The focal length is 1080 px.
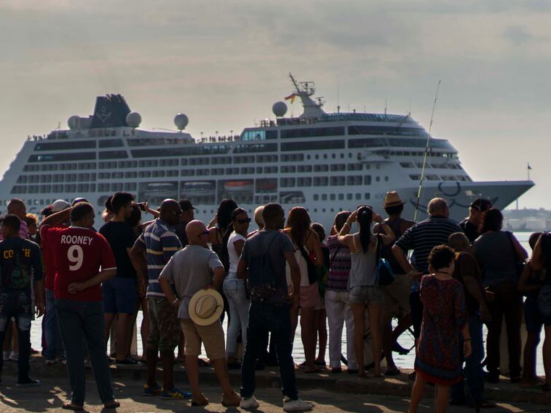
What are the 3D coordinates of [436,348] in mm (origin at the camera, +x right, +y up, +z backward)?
(1200, -1067, -8077)

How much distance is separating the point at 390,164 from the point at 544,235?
66.5 m

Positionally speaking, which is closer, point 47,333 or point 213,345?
point 213,345

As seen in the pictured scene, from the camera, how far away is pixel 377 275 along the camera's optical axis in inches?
412

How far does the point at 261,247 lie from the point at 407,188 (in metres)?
65.5

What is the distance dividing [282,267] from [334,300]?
2.11m

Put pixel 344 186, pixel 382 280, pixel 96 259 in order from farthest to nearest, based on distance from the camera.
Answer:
pixel 344 186, pixel 382 280, pixel 96 259

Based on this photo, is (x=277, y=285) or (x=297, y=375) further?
(x=297, y=375)

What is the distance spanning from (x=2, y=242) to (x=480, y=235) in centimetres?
456

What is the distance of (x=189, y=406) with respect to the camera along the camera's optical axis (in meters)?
9.10

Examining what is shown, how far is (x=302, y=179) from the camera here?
263 ft

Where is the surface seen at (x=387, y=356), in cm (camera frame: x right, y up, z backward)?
(111, -149, -1069)

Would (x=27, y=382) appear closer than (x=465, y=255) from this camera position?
No

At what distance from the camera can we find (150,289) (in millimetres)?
9662

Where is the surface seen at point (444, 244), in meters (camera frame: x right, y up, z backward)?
(1.40, -0.32, -9.01)

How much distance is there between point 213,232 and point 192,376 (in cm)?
262

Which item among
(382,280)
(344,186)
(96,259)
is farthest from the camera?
(344,186)

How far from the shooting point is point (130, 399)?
31.2 feet

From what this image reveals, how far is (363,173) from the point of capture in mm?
77031

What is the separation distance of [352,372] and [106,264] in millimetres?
3198

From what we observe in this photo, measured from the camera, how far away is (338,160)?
257 feet

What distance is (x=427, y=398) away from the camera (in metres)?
9.64

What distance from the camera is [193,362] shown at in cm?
912
